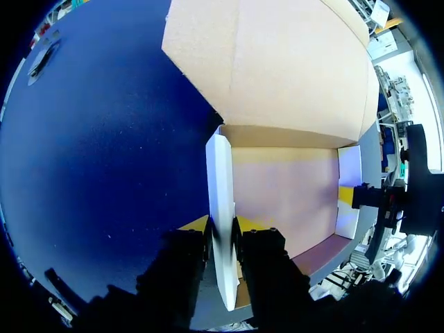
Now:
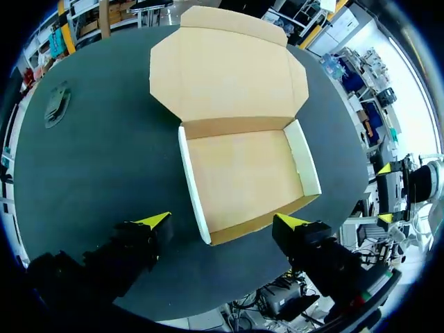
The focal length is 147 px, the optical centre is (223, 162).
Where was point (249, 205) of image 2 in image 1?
hidden
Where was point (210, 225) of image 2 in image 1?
hidden
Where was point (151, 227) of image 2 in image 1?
on the gripper
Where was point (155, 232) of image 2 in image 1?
on the gripper
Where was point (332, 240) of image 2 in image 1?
on the gripper
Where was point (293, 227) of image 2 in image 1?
on the gripper
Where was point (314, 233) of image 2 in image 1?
on the gripper
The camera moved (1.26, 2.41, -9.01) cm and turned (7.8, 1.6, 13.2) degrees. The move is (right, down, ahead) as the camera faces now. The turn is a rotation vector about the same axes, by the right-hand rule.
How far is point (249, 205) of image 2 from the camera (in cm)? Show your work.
In image 1: hidden, so can't triangulate
Depth ≈ 20.2 cm
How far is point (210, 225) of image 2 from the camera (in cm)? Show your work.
In image 1: hidden, so can't triangulate
Depth ≈ 18.0 cm
